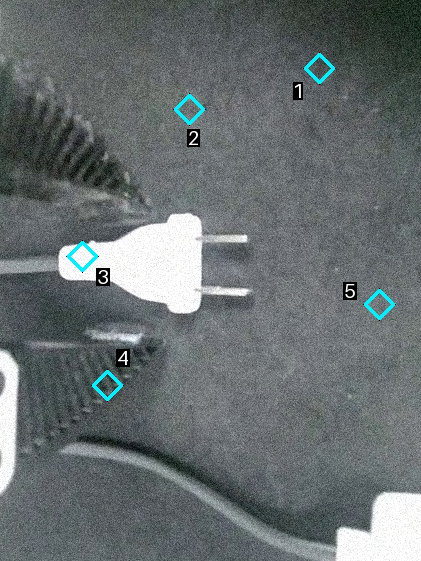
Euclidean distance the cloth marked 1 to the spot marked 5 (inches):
2.3
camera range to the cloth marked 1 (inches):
4.4
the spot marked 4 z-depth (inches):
4.3
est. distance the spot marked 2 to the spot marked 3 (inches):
1.9
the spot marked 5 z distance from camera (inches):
4.4
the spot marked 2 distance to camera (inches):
4.9
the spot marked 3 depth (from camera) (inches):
4.8
